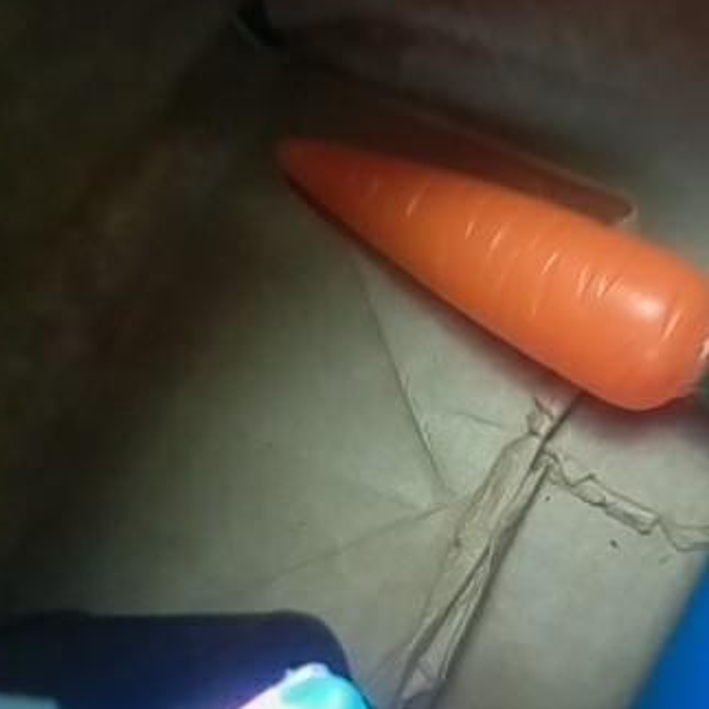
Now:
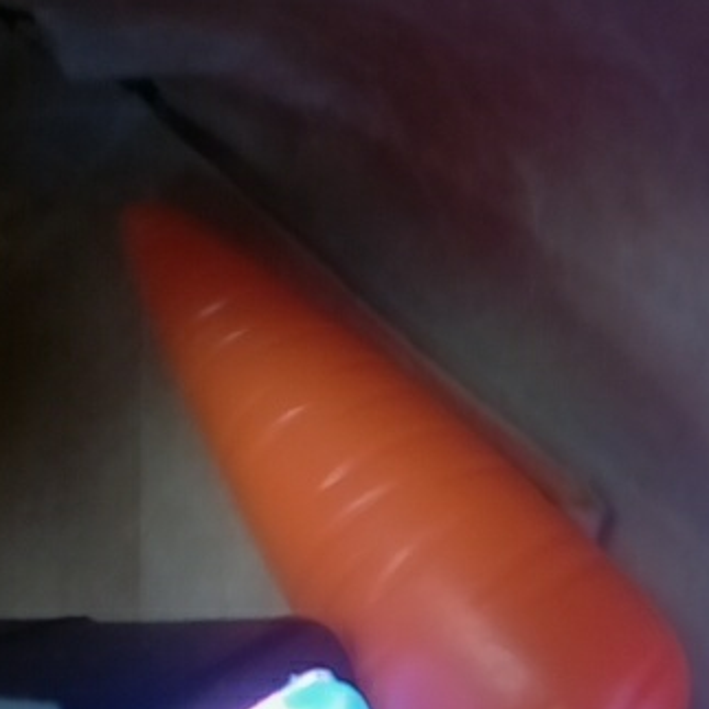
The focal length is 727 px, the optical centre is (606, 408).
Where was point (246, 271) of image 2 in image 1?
[382, 137]
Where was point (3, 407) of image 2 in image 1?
[225, 267]
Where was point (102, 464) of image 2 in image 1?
[317, 278]
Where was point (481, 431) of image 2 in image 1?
[559, 192]
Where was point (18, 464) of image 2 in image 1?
[252, 297]
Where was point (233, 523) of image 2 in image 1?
[423, 285]
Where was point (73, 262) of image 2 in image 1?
[246, 164]
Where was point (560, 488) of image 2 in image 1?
[613, 211]
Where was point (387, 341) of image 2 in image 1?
[485, 157]
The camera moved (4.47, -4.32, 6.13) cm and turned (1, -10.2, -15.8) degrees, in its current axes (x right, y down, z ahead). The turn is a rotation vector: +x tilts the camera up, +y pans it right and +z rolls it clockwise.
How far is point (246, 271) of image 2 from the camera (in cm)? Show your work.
Same point in image 1: (382, 137)
Lens distortion: small
With the camera's turn undone = (382, 137) rotated by (-1, 10.2, 15.8) degrees = (594, 127)
Parallax in x = 594 - 246 = 348 px
Pixels from centre = 594 - 606 = -12 px
Depth = (focal length · move right - pixels from centre · move ahead) / parallax = (727 · 4.47 - (-12) · 6.13) / 348 = (3249.69 - (-73.56)) / 348 = 3323.25 / 348 = 9.5 cm
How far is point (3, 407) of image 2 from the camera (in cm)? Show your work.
Same point in image 1: (225, 267)
Lens distortion: too large to triangulate
Depth by eye ≈ 9.7 cm
